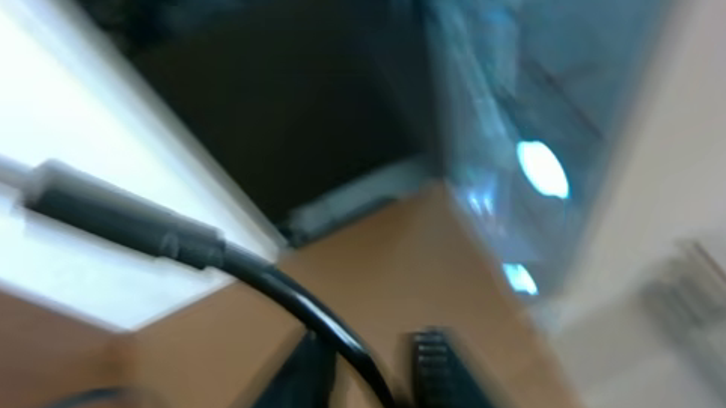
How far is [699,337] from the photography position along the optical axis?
277.9cm

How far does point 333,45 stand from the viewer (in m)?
0.75

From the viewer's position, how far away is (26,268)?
2.597ft

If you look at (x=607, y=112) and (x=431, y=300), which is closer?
(x=431, y=300)

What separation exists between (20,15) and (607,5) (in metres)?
1.07

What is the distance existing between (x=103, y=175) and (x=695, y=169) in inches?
72.65

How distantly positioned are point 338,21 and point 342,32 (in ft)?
0.07

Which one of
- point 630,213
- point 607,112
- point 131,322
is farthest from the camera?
point 630,213

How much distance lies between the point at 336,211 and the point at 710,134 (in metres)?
1.24

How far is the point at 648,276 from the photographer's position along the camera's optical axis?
9.396 feet

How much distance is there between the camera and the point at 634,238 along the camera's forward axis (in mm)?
2107

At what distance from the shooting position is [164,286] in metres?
0.99

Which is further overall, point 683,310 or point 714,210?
point 683,310

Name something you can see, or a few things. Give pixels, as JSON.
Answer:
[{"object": "black plug", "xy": [115, 217]}]

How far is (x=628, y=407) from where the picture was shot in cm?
291.4

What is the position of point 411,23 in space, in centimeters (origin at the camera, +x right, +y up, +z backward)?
(7.9, 29.1, -77.3)

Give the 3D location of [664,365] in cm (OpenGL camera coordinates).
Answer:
(182.6, -97.2, -293.8)

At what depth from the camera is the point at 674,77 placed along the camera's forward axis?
1.12 meters
